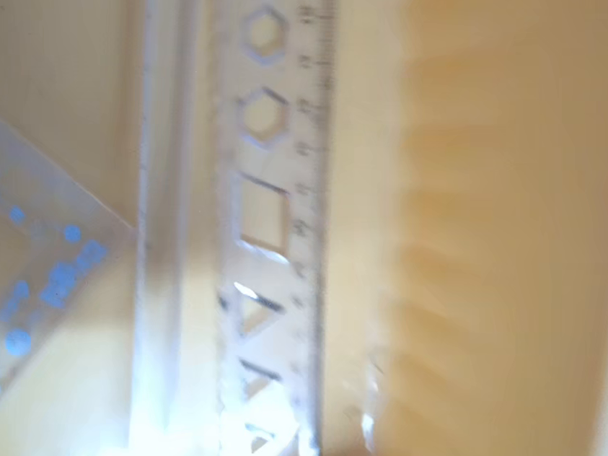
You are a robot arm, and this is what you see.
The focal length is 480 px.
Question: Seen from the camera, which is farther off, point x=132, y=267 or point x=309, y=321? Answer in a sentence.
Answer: That would be point x=309, y=321.

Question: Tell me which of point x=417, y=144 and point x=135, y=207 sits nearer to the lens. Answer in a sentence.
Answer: Point x=135, y=207 is nearer the lens.

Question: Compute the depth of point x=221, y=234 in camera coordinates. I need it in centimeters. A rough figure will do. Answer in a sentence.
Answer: It's about 13 cm away.

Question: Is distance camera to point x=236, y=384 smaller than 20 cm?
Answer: Yes.

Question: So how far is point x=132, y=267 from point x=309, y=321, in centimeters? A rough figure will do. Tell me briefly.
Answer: Roughly 6 cm in a straight line.

